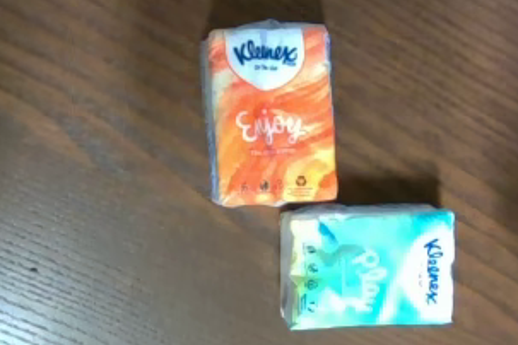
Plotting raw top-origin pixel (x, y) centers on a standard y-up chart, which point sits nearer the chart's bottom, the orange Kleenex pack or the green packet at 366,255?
the orange Kleenex pack
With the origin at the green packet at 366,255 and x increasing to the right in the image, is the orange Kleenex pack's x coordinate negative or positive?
negative
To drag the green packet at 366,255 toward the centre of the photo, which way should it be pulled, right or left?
left
